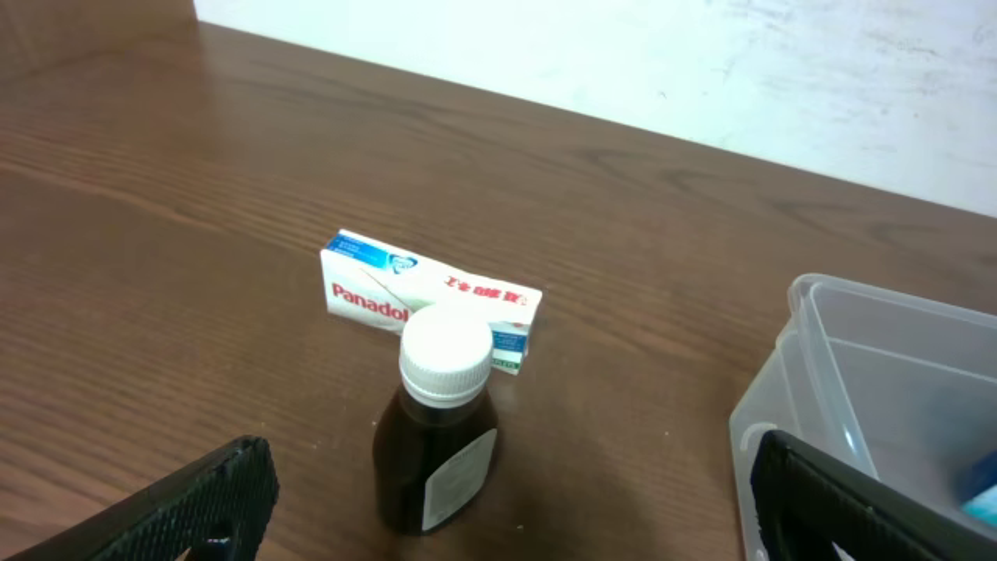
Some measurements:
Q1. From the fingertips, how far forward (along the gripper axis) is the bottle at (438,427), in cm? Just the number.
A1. 6.1

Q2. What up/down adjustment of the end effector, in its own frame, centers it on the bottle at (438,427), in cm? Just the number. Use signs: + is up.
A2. -4.7

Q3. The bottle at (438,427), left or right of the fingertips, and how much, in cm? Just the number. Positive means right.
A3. -2.1

